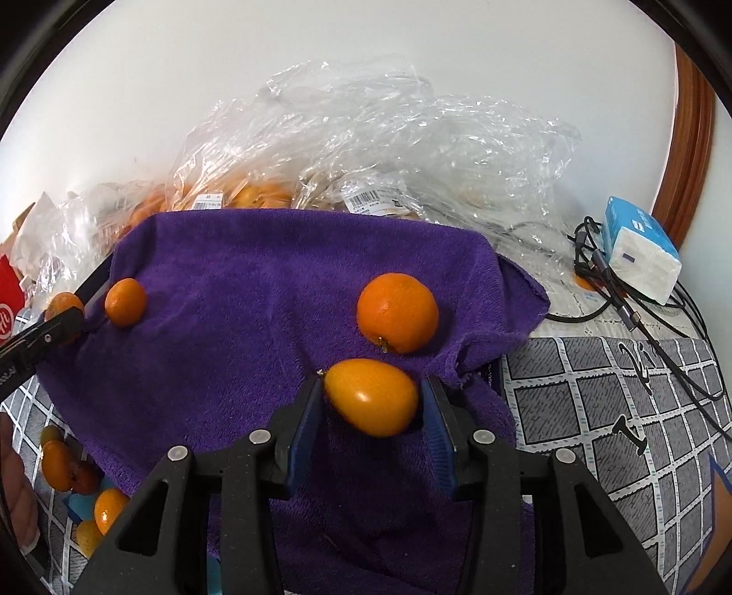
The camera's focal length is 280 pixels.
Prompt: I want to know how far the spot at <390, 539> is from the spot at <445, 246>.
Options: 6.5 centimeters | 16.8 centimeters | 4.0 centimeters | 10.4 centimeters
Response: 16.8 centimeters

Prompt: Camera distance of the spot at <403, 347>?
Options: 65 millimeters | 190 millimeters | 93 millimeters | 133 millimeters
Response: 133 millimeters

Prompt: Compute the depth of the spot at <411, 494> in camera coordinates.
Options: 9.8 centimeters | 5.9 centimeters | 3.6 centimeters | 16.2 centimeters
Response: 9.8 centimeters

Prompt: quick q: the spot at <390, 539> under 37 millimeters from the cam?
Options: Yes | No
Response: No

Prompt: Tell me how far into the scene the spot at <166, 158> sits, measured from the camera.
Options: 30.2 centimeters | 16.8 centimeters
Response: 30.2 centimeters

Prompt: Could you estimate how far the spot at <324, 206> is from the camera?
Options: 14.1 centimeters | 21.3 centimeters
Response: 21.3 centimeters

